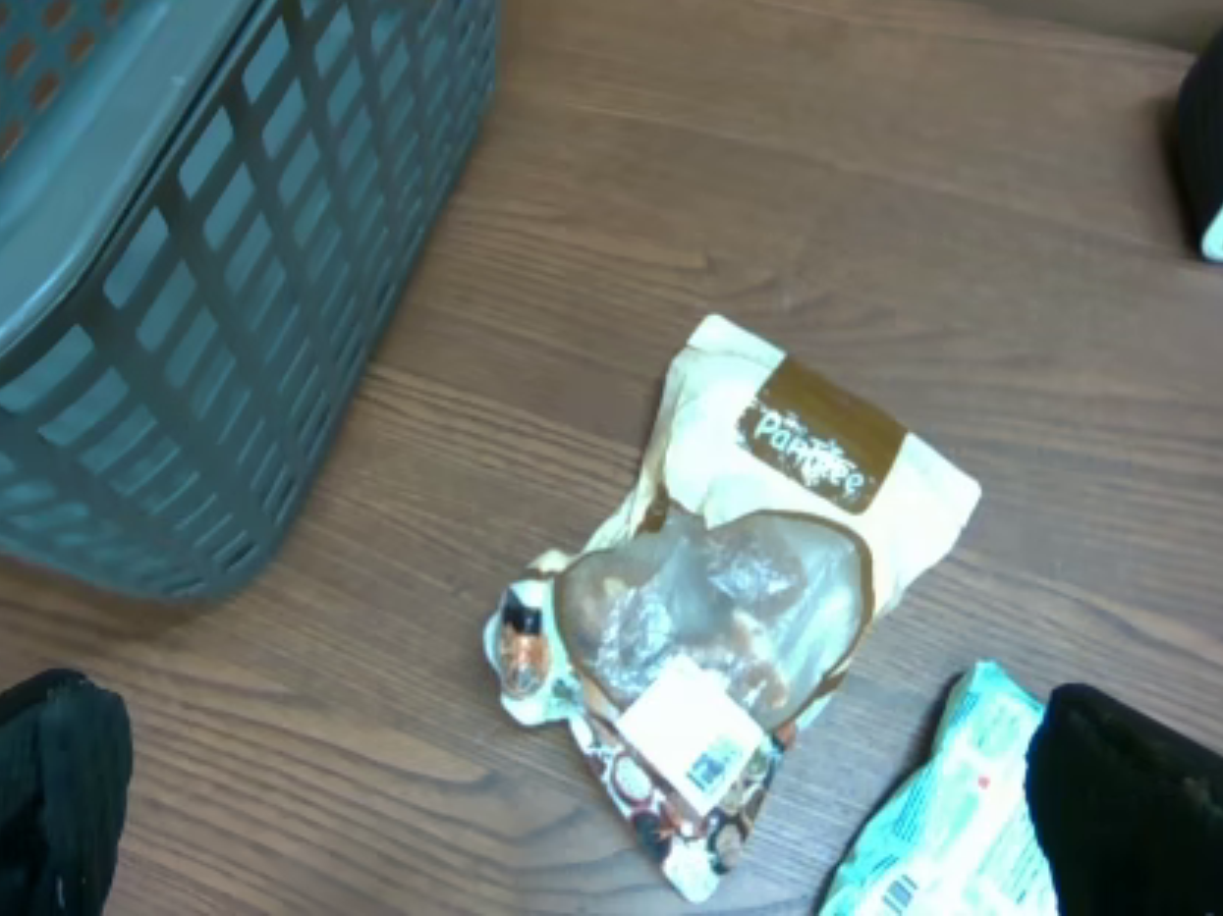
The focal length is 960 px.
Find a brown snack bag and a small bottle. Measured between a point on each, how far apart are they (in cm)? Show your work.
Brown snack bag: at (673, 637), depth ≈ 39.0 cm
Small bottle: at (523, 634), depth ≈ 39.1 cm
Offset in the image plane ≈ 6.1 cm
Depth offset = 39.1 - 39.0 = 0.1 cm
Total distance = √(offset in the image plane² + depth offset²) = √(6.1² + 0.1²) = 6.1 cm
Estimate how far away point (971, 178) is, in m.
0.550
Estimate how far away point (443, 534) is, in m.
0.451
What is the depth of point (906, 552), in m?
0.432
